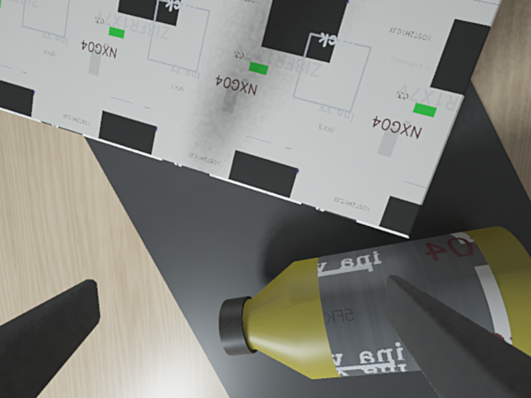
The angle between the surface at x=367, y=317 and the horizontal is 21 deg.
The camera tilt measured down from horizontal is 74 deg.
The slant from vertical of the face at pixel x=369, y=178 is 90 deg.
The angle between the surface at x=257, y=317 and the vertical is 44 deg.
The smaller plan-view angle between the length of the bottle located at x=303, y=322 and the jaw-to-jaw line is 14 deg.
